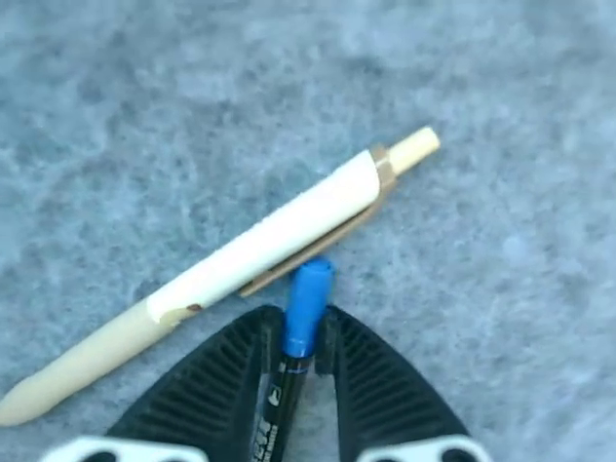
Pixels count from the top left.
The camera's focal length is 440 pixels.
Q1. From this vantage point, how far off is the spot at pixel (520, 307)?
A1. 114 millimeters

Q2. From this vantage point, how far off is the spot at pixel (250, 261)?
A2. 102 millimeters

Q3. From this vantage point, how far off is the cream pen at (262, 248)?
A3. 100 millimeters

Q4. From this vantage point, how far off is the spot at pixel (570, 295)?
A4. 112 millimeters

